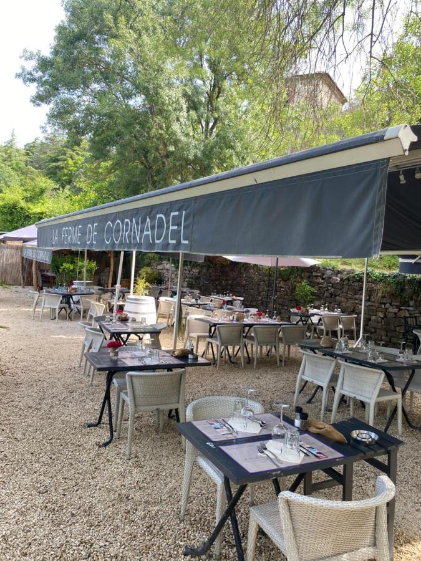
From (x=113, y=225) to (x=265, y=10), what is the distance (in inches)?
102

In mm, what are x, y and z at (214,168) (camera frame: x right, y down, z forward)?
(130, -3901, 13828)

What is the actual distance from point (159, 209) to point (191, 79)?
41.1 ft

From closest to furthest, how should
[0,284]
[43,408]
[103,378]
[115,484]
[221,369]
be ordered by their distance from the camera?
[115,484]
[43,408]
[103,378]
[221,369]
[0,284]

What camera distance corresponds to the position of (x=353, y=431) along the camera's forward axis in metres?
2.41

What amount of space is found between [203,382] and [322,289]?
23.8 feet

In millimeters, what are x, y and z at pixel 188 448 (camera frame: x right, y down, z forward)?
(-146, 1090, 2572)

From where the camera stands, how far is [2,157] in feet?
103

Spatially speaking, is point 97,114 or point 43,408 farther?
point 97,114

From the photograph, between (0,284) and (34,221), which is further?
(34,221)

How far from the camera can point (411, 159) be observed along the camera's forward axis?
8.98ft

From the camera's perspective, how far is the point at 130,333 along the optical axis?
17.9ft

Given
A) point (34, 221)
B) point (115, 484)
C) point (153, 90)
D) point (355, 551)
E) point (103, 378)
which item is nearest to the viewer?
point (355, 551)

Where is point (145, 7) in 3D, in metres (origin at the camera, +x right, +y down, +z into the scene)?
(-2.21, -9.29, 13.51)

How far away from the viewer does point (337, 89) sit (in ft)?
11.3

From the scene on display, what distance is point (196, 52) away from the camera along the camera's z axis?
945cm

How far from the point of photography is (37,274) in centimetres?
1639

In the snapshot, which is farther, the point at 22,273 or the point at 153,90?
the point at 22,273

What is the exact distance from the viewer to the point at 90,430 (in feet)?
12.7

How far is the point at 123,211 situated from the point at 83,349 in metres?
2.67

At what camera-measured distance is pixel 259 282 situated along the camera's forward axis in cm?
1415

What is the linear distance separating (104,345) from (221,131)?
992 centimetres

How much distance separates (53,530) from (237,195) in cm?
232
